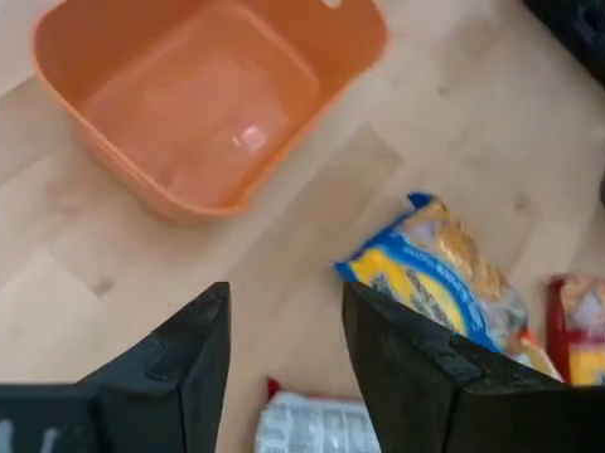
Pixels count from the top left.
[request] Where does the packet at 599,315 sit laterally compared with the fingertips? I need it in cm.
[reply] Right: 27.8 centimetres.
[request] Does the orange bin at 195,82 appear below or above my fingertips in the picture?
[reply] Above.
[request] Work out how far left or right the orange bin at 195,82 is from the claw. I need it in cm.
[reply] Left: 5.3 centimetres.
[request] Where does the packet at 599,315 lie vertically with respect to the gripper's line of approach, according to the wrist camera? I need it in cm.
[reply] Down: 12.5 centimetres.
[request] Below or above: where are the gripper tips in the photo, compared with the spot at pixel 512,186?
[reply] Below.
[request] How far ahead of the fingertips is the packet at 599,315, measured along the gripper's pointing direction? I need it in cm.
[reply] 19.6 centimetres.
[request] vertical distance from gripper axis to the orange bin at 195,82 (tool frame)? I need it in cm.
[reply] Up: 5.6 centimetres.
